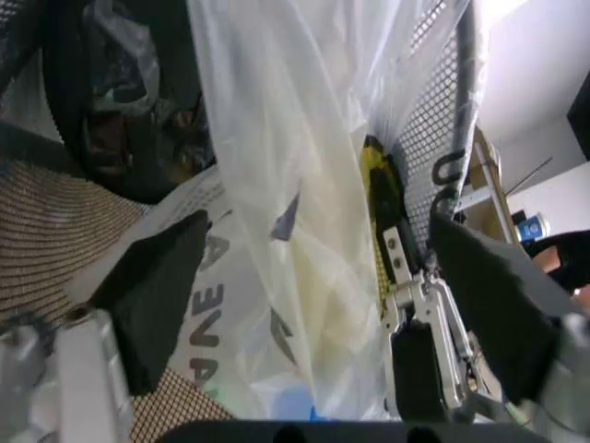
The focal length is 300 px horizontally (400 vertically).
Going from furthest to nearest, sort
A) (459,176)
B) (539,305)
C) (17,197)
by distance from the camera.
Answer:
1. (17,197)
2. (459,176)
3. (539,305)

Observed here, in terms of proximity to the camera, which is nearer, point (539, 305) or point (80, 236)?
point (539, 305)

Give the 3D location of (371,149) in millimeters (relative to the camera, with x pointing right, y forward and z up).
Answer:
(54, 205, 37)

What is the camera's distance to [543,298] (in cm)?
7.5

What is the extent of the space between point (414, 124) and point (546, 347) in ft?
0.414

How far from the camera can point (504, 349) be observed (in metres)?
0.082

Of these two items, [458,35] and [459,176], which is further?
[459,176]

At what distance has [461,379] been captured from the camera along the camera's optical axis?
0.167 meters

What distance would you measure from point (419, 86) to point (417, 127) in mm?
20

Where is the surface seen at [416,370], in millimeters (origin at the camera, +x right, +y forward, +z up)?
(71, 171, -64)

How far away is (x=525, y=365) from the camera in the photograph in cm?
7.5

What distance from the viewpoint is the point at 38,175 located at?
441mm

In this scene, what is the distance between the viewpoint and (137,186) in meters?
0.336

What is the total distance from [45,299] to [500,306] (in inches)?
20.74

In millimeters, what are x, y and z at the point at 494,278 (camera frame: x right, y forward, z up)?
(59, 87, -12)

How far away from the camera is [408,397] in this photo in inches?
6.61

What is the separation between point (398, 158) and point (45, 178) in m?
0.513

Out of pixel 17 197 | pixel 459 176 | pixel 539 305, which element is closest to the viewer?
pixel 539 305

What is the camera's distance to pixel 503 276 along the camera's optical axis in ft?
0.274

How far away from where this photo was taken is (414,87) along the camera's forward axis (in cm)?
16.5

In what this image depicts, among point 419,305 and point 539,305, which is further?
point 419,305

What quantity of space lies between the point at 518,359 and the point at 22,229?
54.9cm
